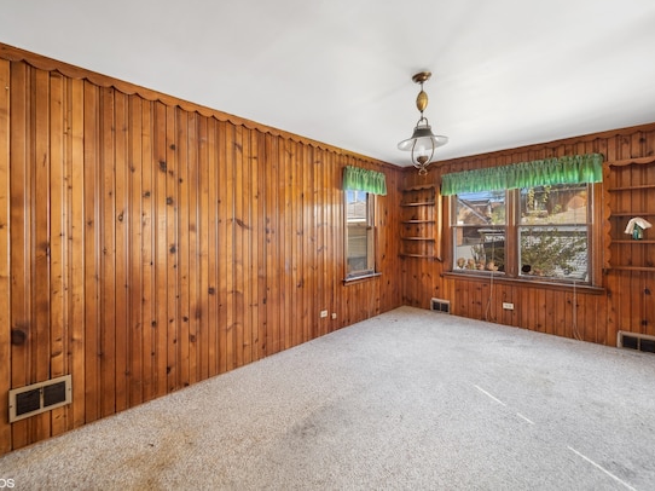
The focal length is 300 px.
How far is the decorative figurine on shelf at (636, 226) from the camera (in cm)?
329.5
